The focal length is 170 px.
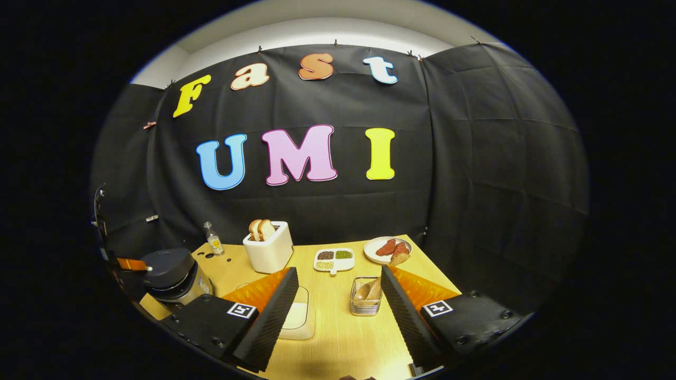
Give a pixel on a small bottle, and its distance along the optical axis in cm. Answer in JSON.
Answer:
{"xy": [213, 240], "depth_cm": 60.3}

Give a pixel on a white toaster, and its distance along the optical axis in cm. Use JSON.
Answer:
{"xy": [269, 250], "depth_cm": 51.8}

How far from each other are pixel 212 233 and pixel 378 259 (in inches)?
29.55

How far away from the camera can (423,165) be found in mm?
928

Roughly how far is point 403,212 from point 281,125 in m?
0.871

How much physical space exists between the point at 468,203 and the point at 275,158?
1041mm

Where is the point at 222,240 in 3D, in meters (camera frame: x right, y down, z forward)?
(-0.683, 0.312, 0.792)

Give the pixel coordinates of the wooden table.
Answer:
[338,338]

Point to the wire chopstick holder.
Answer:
[366,302]

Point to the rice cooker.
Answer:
(171, 269)

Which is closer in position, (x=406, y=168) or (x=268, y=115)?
(x=268, y=115)

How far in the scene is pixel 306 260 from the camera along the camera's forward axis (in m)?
0.637

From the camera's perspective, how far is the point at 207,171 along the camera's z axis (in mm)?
724

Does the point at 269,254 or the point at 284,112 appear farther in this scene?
the point at 284,112

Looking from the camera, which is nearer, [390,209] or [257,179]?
[257,179]

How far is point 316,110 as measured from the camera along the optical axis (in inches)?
30.19

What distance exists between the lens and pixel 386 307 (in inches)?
13.94

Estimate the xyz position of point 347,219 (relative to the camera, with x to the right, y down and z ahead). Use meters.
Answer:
(0.048, 0.152, 0.890)

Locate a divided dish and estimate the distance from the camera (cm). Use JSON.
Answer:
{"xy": [334, 258], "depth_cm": 63.1}

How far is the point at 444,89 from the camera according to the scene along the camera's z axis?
2.362 ft

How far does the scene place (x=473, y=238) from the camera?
0.671 meters

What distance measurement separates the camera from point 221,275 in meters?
0.482

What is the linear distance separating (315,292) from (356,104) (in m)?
0.987
